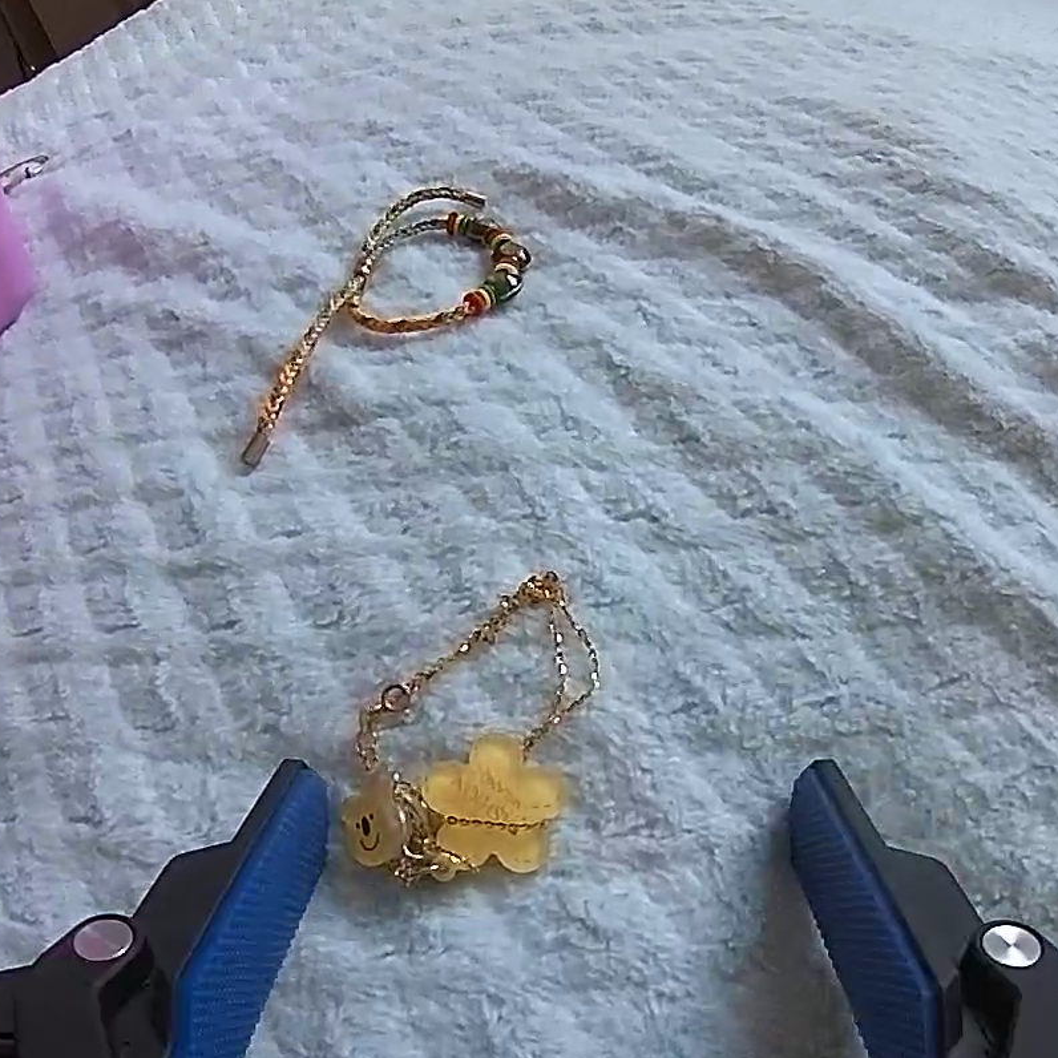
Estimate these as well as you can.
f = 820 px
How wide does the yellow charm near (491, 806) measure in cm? 1.9 centimetres
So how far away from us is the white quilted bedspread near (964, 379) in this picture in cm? 16.0 centimetres
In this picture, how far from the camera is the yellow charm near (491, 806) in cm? 11.2 centimetres
